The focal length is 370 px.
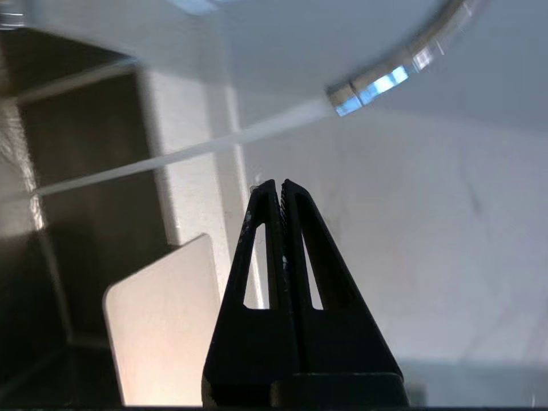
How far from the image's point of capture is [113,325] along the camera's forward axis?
1.161ft

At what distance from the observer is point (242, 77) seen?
23.25 inches

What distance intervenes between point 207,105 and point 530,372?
645 millimetres

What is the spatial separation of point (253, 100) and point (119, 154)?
0.755 feet

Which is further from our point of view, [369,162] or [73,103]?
[369,162]

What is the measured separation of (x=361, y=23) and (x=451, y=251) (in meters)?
0.359

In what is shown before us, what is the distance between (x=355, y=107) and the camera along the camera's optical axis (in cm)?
56.6

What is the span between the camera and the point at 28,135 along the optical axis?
49.1 cm

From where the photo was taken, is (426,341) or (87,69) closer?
(87,69)

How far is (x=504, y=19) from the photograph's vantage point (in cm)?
50.8

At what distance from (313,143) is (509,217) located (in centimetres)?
29.6

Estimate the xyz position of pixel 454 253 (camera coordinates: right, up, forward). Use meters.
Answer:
(0.269, -0.072, 0.577)

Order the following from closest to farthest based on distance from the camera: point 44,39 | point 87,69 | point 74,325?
point 44,39 → point 87,69 → point 74,325

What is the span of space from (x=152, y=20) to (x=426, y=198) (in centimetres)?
46.8

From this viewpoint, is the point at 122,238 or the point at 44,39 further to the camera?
the point at 122,238

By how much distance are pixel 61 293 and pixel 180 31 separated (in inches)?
17.41

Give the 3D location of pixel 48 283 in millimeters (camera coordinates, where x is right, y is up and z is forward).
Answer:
(-330, -114, 522)

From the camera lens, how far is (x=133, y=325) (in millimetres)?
382

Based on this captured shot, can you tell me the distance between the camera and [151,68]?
487 mm

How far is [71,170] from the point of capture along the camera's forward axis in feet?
1.603

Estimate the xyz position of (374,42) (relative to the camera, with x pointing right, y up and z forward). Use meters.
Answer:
(0.142, 0.231, 0.544)

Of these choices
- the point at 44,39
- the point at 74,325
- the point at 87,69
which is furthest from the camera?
the point at 74,325

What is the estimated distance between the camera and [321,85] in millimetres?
570
